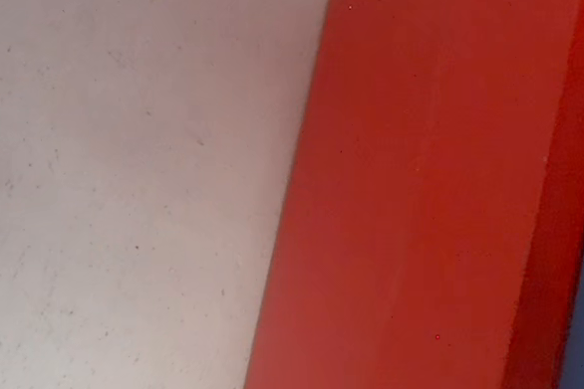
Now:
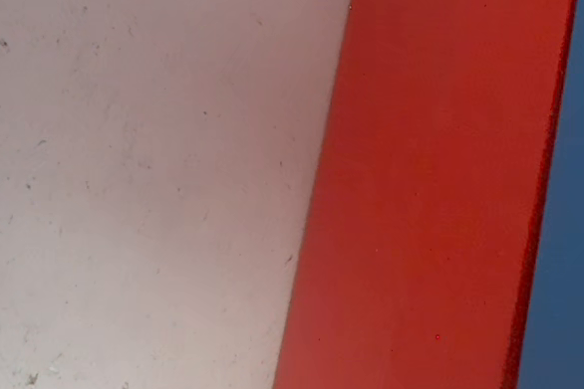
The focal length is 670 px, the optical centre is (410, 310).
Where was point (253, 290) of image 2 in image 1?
out of view
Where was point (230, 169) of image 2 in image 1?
[166, 305]
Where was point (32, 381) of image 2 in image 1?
out of view
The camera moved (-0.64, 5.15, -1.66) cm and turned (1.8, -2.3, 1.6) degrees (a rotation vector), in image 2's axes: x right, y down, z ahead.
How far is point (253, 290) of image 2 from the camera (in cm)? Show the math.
In image 1: out of view, so can't triangulate
Depth ≈ 23.2 cm
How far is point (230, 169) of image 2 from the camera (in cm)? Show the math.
In image 1: (166, 305)
Lens distortion: small, but non-square pixels can throw off triangulation
Depth ≈ 22.5 cm
